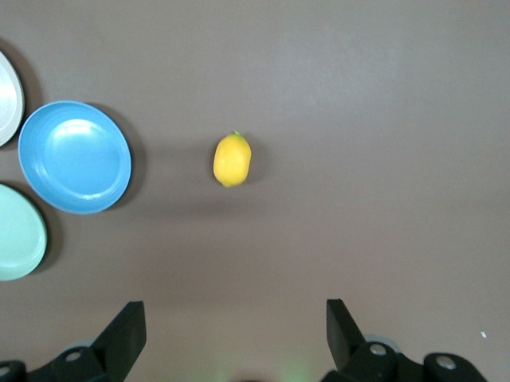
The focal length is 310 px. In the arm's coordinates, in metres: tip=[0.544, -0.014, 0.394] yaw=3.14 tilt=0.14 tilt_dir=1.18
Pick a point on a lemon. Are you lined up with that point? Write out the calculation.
Lemon: at (232, 159)
Where the gripper would land: (260, 169)
Error right in the picture ~ -0.043 m
Error up in the picture ~ 0.029 m
Picture right, in the arm's axes = (cos(yaw), sin(yaw)) = (cos(3.14), sin(3.14)) = (-1.000, 0.002)
Picture up, in the arm's axes = (-sin(yaw), cos(yaw)) = (-0.002, -1.000)
Move = error right * picture right + error up * picture up = -0.043 * (-1.000, 0.002) + 0.029 * (-0.002, -1.000) = (0.043, -0.029) m
Target = tip + move = (0.544, -0.014) + (0.043, -0.029) = (0.587, -0.043) m
Length of the move = sqrt(0.043**2 + (-0.029)**2) = 0.052 m
Lined up (within 0.02 m)? 0.052 >= 0.02, so no
